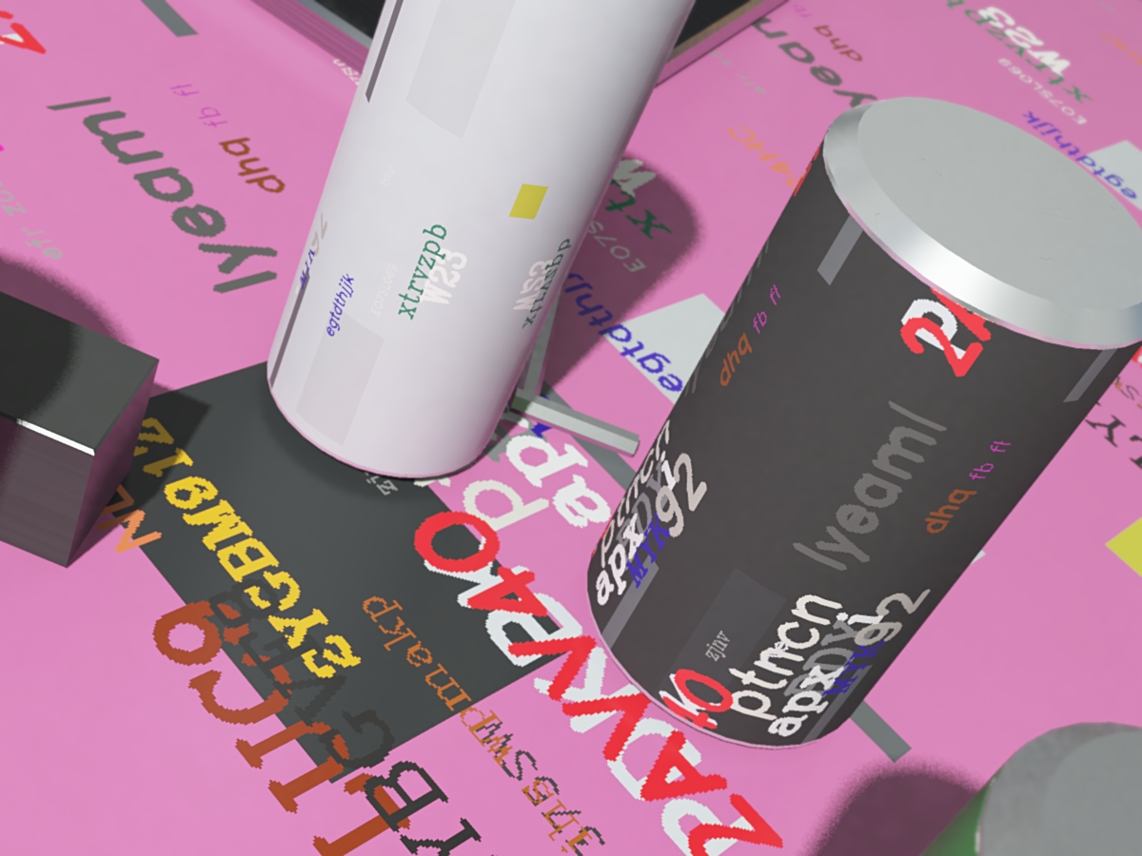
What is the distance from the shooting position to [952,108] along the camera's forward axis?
0.989 ft

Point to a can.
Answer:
[864, 418]

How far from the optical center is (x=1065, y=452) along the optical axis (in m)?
0.46

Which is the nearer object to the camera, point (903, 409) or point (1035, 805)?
point (1035, 805)

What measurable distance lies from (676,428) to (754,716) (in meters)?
0.06

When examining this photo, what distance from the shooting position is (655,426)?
40.4 cm

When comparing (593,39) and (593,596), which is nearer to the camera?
(593,39)

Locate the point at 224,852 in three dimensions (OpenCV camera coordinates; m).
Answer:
(-0.059, 0.072, 0.278)

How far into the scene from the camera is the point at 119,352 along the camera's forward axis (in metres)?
0.31

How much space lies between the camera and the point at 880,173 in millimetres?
273

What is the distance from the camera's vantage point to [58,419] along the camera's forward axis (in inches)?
11.43

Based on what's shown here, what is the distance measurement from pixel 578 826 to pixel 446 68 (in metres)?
0.14

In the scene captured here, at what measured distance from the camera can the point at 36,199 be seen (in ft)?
1.25

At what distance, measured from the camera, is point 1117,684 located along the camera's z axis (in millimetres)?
397

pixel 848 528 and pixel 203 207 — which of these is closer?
pixel 848 528

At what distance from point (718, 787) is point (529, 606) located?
0.178ft

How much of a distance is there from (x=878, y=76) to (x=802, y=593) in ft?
1.13

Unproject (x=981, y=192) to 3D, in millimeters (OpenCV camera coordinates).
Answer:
(71, -40, 281)
